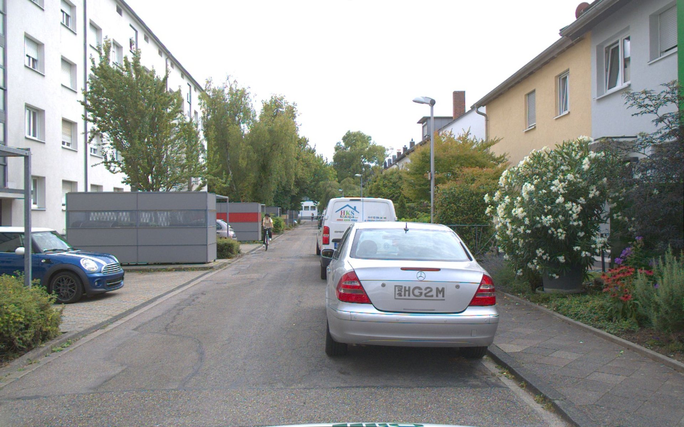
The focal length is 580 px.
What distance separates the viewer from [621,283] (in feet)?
24.0

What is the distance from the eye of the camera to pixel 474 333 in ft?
17.8

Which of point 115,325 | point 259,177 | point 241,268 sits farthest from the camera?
point 259,177

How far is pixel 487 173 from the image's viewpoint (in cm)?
1800

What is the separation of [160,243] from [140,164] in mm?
5655

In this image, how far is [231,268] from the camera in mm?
18124

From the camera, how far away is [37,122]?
2521 centimetres

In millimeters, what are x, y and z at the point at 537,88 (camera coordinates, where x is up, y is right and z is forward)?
(3774, 6211, 18781)

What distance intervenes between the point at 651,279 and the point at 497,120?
686 inches

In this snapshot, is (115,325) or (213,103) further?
(213,103)

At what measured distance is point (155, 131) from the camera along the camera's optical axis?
23.1m

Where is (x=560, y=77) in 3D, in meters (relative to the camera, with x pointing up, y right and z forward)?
(3.83, 6.42, 17.35)

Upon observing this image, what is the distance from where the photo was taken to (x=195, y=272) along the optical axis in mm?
17243

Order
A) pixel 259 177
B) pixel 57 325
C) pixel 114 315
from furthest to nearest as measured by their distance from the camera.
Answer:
1. pixel 259 177
2. pixel 114 315
3. pixel 57 325

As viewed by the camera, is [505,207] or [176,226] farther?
[176,226]

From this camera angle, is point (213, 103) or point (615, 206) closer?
point (615, 206)

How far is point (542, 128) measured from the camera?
60.7 feet

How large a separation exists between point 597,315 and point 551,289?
215 cm

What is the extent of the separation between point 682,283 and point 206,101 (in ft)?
152

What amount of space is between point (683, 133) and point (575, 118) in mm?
8293

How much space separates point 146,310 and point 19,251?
14.3ft

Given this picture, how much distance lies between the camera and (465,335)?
17.7ft

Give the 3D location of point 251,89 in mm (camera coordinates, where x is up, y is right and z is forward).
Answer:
(9842, -8223, 49291)
